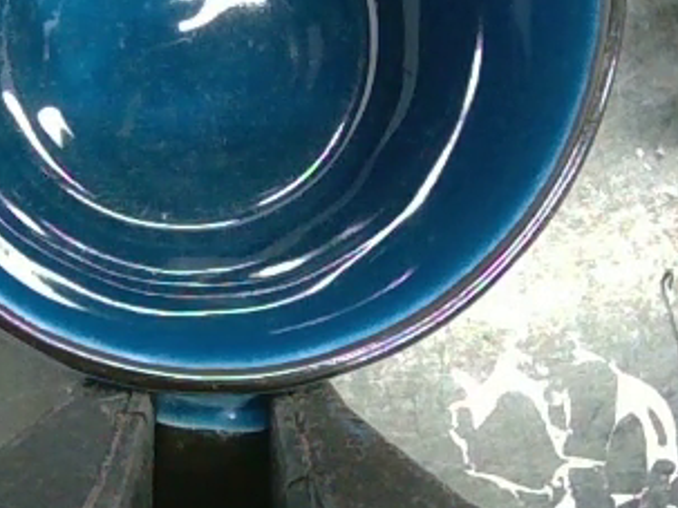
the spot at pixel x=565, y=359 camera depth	23.3 centimeters
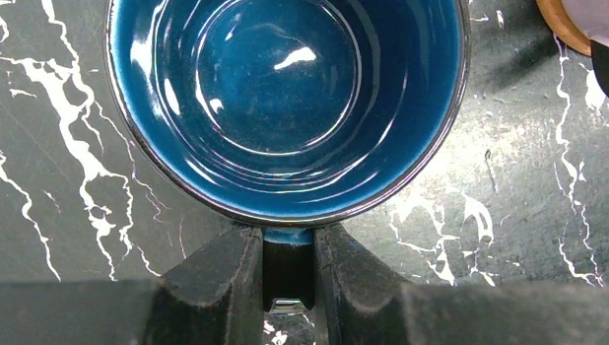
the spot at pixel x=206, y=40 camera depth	14.0 centimeters
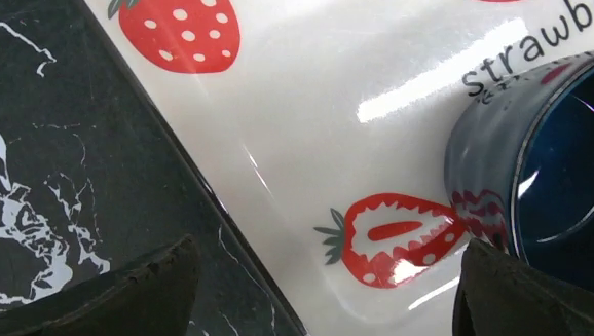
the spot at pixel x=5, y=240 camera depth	21.9 centimeters
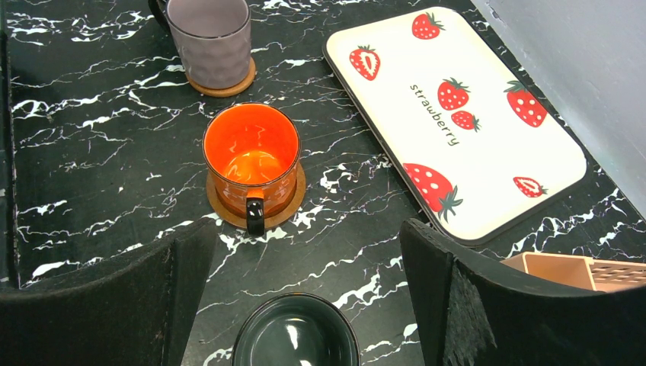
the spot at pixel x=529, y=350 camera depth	6.1 centimeters
